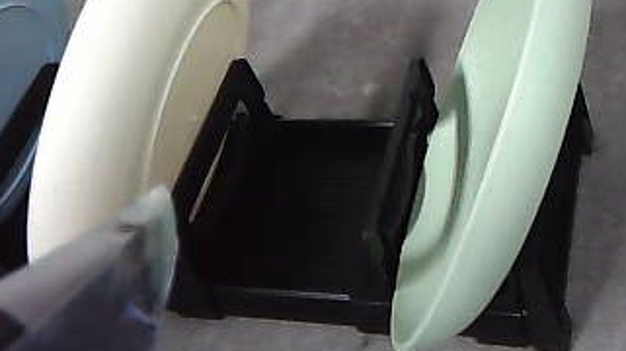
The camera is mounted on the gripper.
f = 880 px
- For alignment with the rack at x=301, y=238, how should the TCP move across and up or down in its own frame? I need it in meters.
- It's 0.068 meters to the left and 0.189 meters down in the gripper's frame.
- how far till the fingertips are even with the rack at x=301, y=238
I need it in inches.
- Estimated 11.1 inches.
